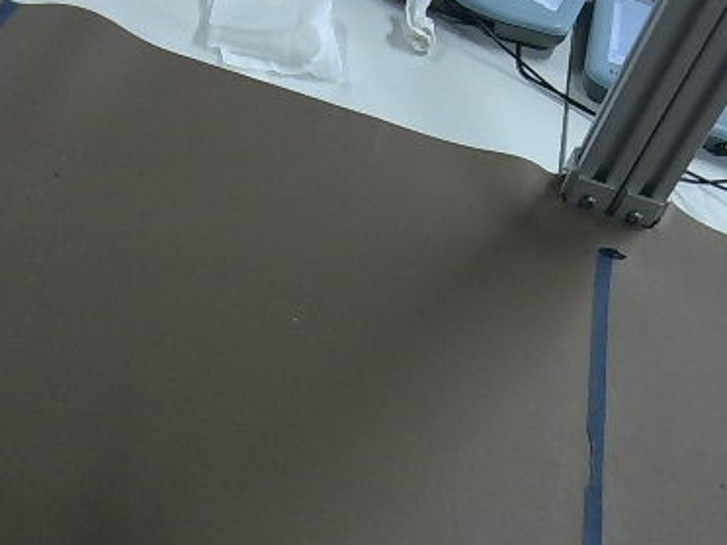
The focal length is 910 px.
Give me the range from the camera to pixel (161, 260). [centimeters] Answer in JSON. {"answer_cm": 48.5}
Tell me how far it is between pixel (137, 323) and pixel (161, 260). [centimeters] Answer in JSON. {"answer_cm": 4.4}
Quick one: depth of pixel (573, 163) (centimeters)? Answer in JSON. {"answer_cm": 58.1}
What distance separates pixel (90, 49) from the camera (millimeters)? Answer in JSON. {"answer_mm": 588}
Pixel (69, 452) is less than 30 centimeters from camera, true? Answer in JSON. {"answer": false}
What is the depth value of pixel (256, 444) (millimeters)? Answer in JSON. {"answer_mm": 421}
